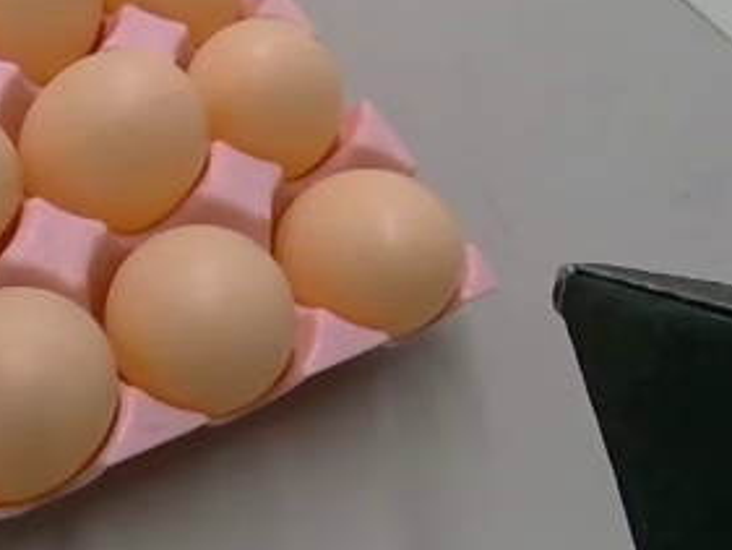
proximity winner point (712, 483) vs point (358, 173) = Point (712, 483)
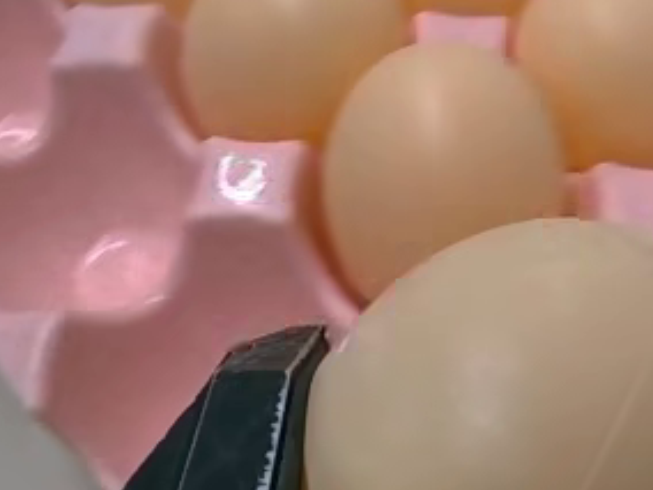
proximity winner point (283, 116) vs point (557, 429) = Point (557, 429)
